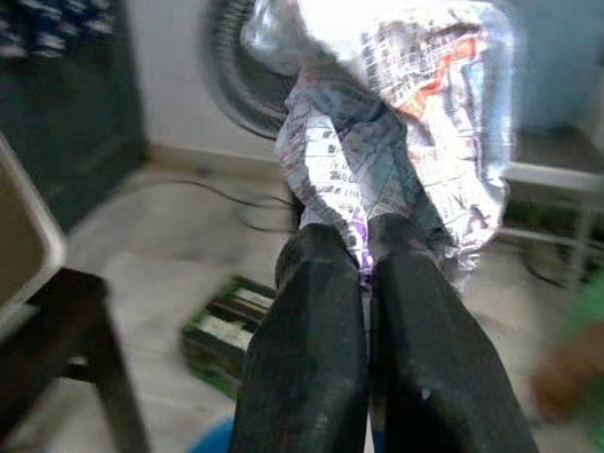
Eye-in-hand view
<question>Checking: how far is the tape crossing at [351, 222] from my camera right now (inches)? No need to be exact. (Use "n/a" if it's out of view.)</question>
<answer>n/a</answer>
<question>Is the crumpled printed wrapper at [390, 120] farther from the camera than the spot at pixel [100, 286]? True or false? (Use "n/a" if it's out of view.)</question>
<answer>False.</answer>
